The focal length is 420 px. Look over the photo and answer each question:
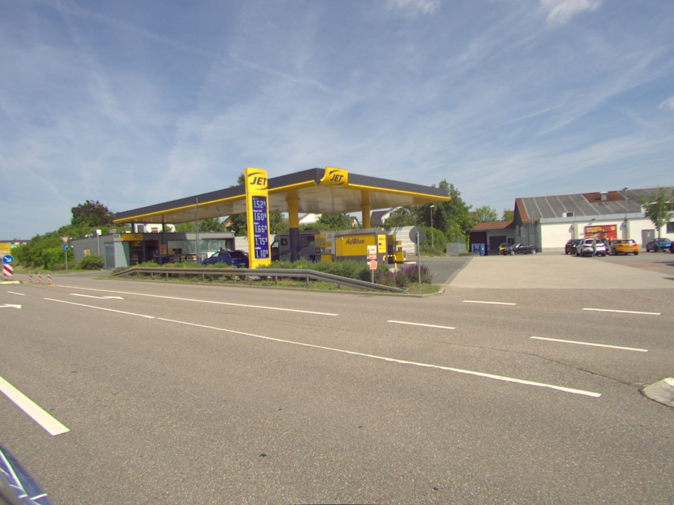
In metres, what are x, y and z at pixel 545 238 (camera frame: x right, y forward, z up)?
(26.89, 54.08, 1.73)

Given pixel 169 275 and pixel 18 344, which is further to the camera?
pixel 169 275

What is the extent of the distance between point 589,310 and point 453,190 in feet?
213

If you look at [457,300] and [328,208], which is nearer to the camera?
[457,300]

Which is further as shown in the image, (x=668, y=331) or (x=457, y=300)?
(x=457, y=300)

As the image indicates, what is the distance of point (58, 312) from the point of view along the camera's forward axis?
39.0ft

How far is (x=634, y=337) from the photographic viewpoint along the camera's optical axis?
21.6 ft

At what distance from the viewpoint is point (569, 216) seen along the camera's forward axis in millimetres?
56007

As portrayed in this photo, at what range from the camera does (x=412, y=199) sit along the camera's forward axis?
33337 mm

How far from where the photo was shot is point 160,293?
1828 centimetres

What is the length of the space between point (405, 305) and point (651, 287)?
348 inches

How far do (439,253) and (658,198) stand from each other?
72.4 feet

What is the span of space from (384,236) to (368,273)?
9.86 m

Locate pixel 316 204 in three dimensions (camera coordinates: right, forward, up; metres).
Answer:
(-1.58, 33.40, 3.73)

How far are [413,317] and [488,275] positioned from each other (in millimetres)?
12346

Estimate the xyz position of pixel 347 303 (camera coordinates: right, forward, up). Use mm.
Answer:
(303, 12488, -1478)

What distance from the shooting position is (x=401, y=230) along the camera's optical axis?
49.5 metres

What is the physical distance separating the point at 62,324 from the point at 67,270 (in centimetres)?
3882

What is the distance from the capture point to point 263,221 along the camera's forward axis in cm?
2377

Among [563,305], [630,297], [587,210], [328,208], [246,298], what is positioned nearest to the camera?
[563,305]

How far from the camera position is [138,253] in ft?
140

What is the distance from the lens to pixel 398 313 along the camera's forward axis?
32.8 ft

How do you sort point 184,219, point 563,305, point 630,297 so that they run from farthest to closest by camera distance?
point 184,219 → point 630,297 → point 563,305
